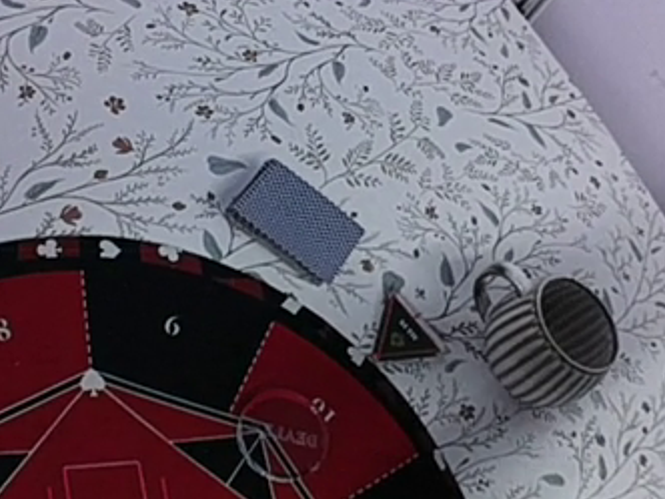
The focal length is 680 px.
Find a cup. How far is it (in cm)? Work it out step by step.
Position in the image: (551, 331)
Opposite edges: (537, 283), (563, 402)
Span in the image = √((563 - 537)² + (402 - 283)²) = 122 px
True span ≈ 9.4 cm
Depth = focal length · true span / span in the image = 680 · 9.4 / 122 = 52.4 cm
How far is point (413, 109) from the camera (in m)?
0.67
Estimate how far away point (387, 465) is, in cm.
44.8
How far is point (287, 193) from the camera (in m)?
0.50
